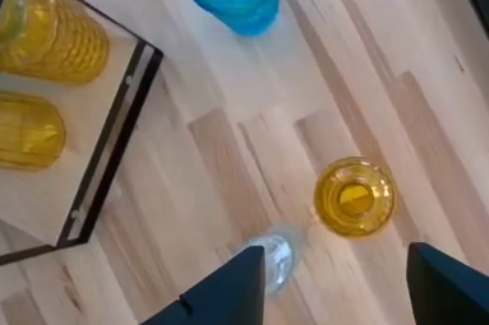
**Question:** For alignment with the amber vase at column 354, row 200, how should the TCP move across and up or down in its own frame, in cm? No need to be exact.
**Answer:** Right by 3 centimetres, down by 5 centimetres

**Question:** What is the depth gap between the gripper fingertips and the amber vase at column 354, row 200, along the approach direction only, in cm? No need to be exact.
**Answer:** 17 centimetres

